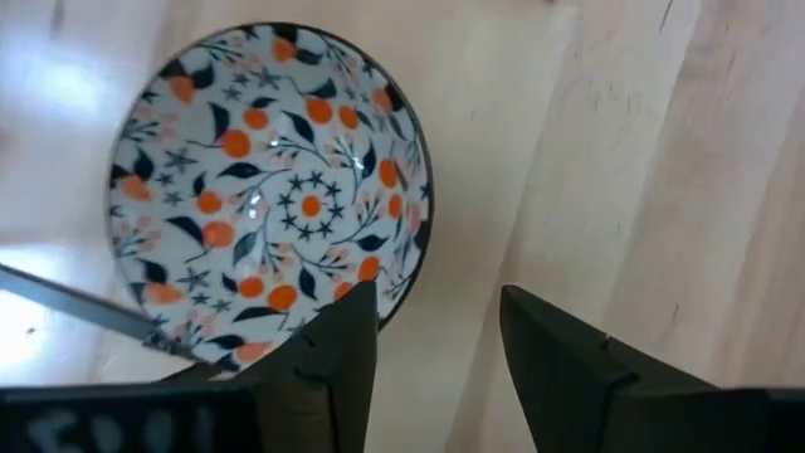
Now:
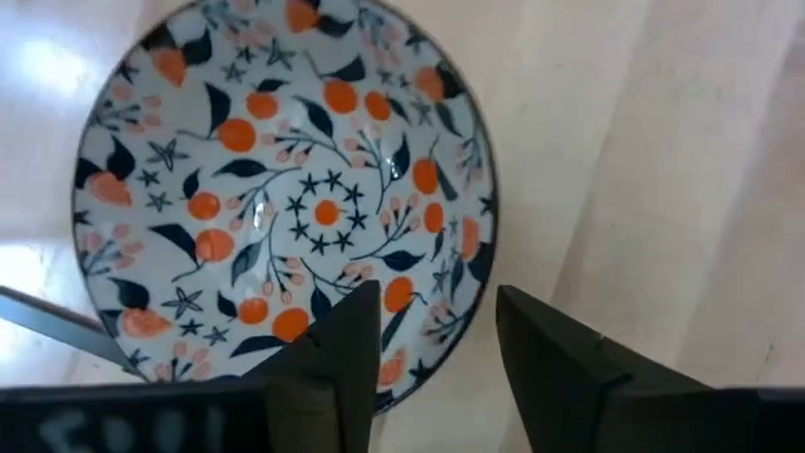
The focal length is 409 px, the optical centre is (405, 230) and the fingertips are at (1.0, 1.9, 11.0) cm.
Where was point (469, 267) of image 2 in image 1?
[414, 240]
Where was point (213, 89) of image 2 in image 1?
[216, 107]
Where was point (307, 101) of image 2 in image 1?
[292, 114]
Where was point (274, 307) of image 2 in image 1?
[269, 284]
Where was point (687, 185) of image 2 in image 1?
[606, 179]
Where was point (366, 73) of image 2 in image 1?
[337, 92]
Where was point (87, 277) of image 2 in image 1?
[120, 257]
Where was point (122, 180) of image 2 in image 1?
[145, 181]
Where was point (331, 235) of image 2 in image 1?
[315, 225]
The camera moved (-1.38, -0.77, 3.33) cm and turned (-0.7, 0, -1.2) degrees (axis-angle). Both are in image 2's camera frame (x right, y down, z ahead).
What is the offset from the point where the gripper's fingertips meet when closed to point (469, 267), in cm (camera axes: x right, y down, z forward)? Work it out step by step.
Same point in image 1: (414, 240)
Lens distortion: small
Without the rotation = (414, 240) rotated by (0.7, 0, 1.2) degrees = (414, 235)
Disparity in x = 414 - 469 = -55 px
Pixels from centre = 414 - 405 = 9 px
Depth = (focal length * move right - pixels from centre * move ahead) / disparity = (409 * (-1.38) - 9 * 3.33) / (-55) = (-564.42 - 29.97) / (-55) = -594.39 / (-55) = 10.8 cm
Right of the camera = (x - centre x) * depth / focal length = (469 - 405) * 10.8 / 409 = 1.7 cm
Down from the camera = (y - centre y) * depth / focal length = (267 - 230) * 10.8 / 409 = 1.0 cm
Offset = (right, down, depth) - fingertips = (1.7, 1.0, 10.8) - (1.0, 1.9, 11.0) = (0.7, -0.9, -0.2) cm
If I closed now, would that point be between the fingertips? yes
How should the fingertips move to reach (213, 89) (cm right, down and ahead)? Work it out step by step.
Same point in image 1: (216, 107)
Lens distortion: small, but the parallax is too slight for a reliable depth
Depth by eye: about 13.4 cm
Right of the camera = (x - centre x) * depth / focal length = (213 - 405) * 13.4 / 409 = -6.3 cm
Down from the camera = (y - centre y) * depth / focal length = (89 - 230) * 13.4 / 409 = -4.6 cm
Offset = (right, down, depth) - fingertips = (-6.3, -4.6, 13.4) - (1.0, 1.9, 11.0) = (-7.3, -6.5, 2.4) cm
If I closed now, would that point be between the fingertips? no
